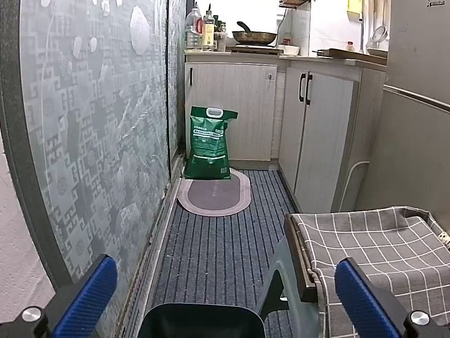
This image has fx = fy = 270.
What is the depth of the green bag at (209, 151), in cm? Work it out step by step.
Real span ≈ 42.2 cm
Edges: (207, 178), (214, 107)
Span in the image = √((214 − 207)² + (178 − 107)²) = 71 px
Distance from the camera = focal length × real span ÷ span in the image = 270 × 42.2 ÷ 71 = 160.5 cm
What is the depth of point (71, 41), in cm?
33.4
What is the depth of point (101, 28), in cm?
42.8
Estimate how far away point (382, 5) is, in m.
1.137
